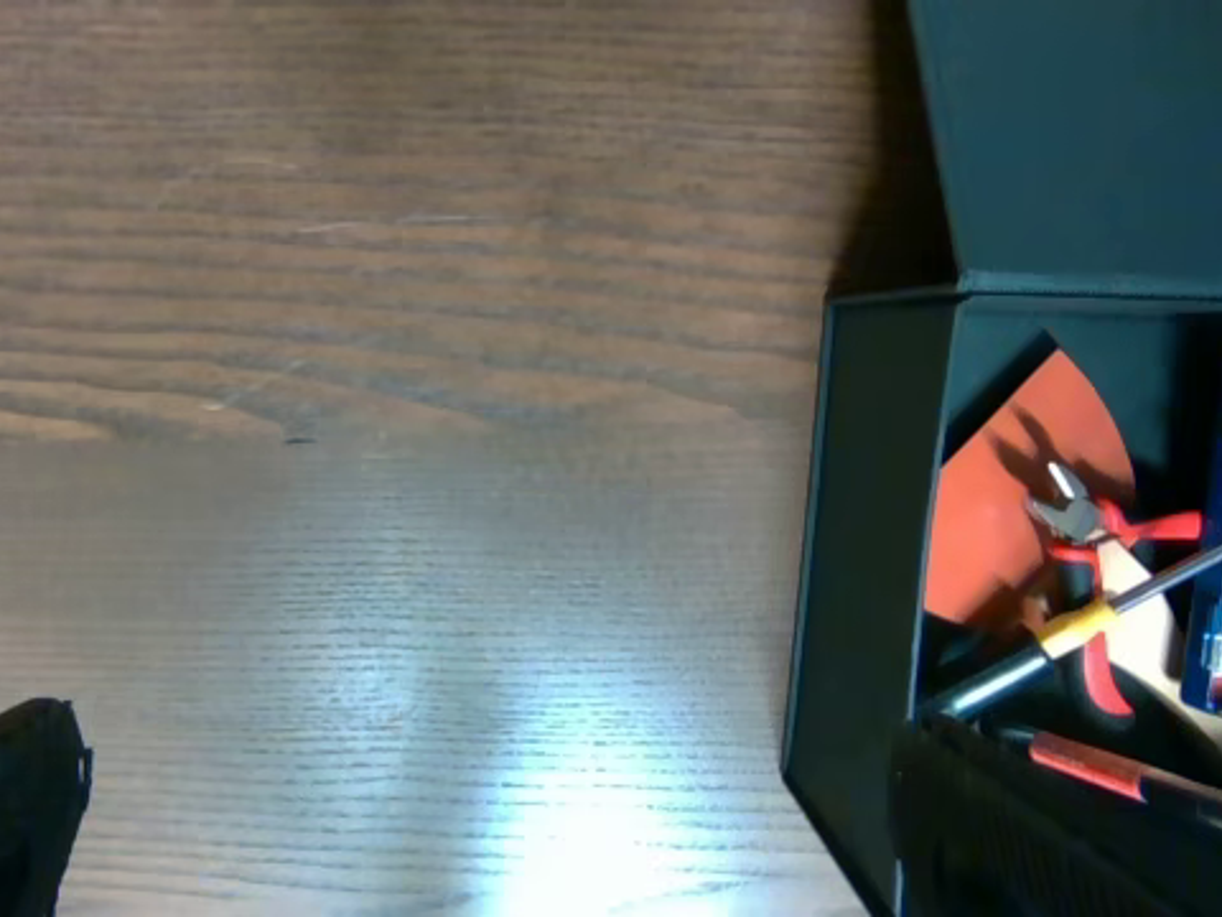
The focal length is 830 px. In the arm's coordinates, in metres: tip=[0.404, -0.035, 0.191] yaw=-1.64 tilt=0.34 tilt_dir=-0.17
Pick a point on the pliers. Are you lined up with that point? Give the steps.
Pliers: pixel (1085, 520)
Going straight down, the gripper lands at: (466, 486)
Error right in the image ≈ 0.198 m
Error up in the image ≈ -0.003 m
Image right, in the arm's axes = (cos(yaw), sin(yaw)) = (cos(-1.64), sin(-1.64)) = (-0.069, -0.998)
Image up, in the arm's axes = (-sin(yaw), cos(yaw)) = (0.998, -0.069)
Move = error right × image right + error up × image up = 0.198 × (-0.069, -0.998) + (-0.003) × (0.998, -0.069) = (-0.017, -0.197) m
New position = tip + move = (0.404, -0.035) + (-0.017, -0.197) = (0.387, -0.232) m
Distance to move = √((-0.017)² + (-0.197)²) = 0.198 m
Lined up (within 0.02 m)? 0.198 ≥ 0.02, so no
